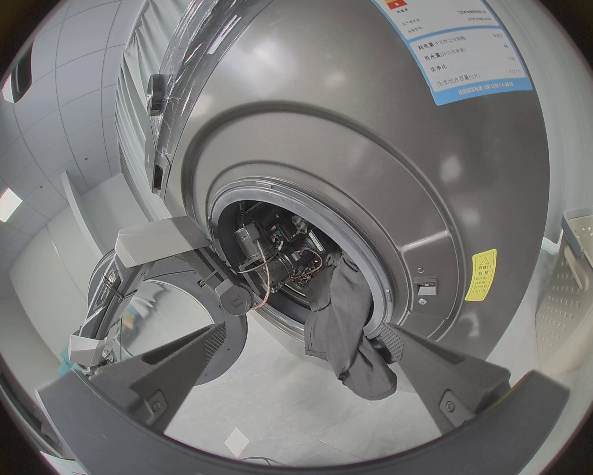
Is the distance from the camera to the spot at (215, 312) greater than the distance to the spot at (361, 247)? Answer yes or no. Yes.
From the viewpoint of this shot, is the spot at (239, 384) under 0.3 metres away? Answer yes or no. No.
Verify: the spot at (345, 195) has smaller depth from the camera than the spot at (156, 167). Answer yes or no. Yes.
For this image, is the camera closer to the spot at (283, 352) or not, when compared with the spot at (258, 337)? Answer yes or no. Yes.
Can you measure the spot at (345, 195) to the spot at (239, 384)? 0.891 metres.
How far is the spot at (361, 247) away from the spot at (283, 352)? 0.736 metres.
